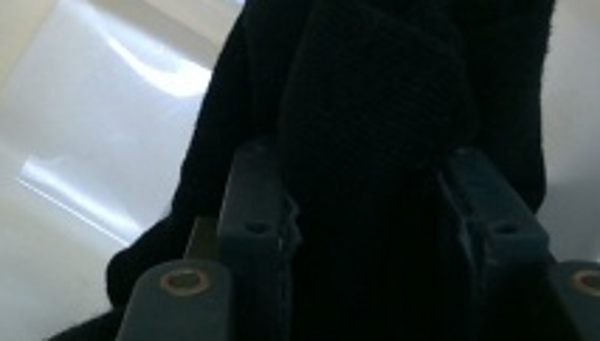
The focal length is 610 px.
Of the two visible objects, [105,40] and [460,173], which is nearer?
[460,173]

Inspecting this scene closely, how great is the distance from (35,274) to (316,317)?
89 mm

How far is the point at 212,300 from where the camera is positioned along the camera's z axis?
0.222 feet

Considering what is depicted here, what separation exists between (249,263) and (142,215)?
86mm

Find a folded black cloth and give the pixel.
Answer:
[381, 91]

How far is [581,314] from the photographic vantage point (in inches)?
2.55

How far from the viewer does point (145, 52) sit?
0.155m

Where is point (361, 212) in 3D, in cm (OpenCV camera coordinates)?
(0.9, 0.6, 8.9)

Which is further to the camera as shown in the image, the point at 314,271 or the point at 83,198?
the point at 83,198

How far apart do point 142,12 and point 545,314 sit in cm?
12.3

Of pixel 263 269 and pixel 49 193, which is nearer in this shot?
pixel 263 269

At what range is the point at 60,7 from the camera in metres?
0.153

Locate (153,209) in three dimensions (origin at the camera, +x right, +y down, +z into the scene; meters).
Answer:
(-0.037, 0.010, 0.155)

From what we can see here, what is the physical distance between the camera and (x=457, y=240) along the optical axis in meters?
0.081

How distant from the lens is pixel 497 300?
0.074 m

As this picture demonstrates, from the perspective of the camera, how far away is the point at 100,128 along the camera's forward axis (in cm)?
15.4

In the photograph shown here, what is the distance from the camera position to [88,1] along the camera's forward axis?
154 millimetres

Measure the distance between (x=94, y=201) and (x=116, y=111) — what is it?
0.023m
